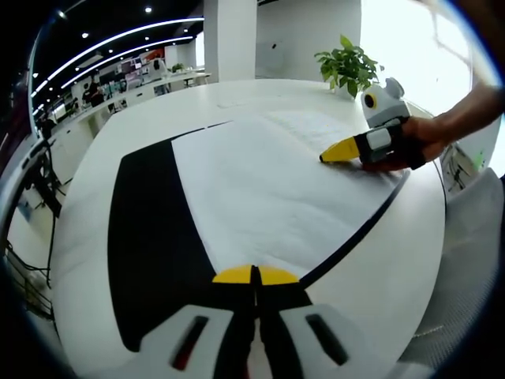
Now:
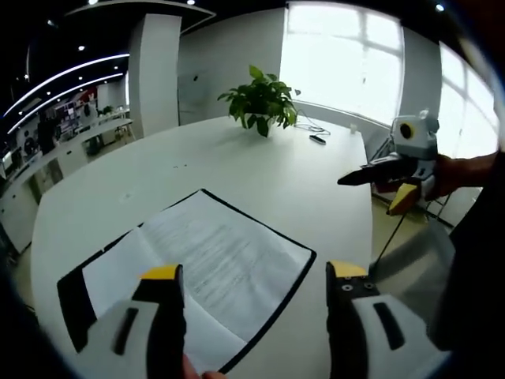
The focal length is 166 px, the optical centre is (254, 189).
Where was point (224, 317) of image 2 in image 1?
[355, 180]
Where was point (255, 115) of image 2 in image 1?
[346, 77]
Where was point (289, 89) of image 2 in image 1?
[375, 63]
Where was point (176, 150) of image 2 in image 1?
[273, 88]
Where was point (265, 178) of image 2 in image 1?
[361, 120]
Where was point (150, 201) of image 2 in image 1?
[260, 107]
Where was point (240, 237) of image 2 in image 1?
hidden
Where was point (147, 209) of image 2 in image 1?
[259, 110]
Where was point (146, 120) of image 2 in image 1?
[222, 76]
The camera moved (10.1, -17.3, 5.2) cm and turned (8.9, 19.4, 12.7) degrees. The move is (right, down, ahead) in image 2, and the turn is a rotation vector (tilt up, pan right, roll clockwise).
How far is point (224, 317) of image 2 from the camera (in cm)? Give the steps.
Same point in image 1: (355, 180)
Lens distortion: too large to triangulate
Depth ≈ 17.3 cm
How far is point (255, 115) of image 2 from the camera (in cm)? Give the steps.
Same point in image 1: (346, 77)
Lens distortion: too large to triangulate
Depth ≈ 73.5 cm
